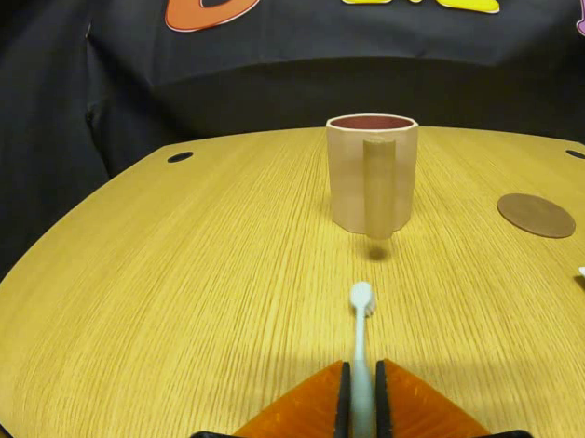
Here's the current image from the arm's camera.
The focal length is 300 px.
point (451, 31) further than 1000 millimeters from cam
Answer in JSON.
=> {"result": false}
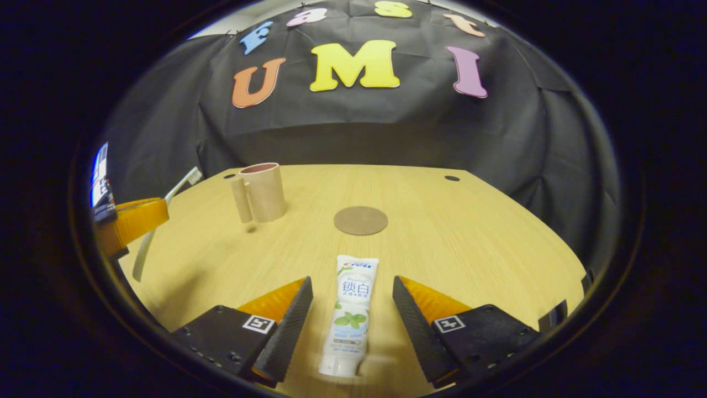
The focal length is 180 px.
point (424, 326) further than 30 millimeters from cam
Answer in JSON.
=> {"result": true}
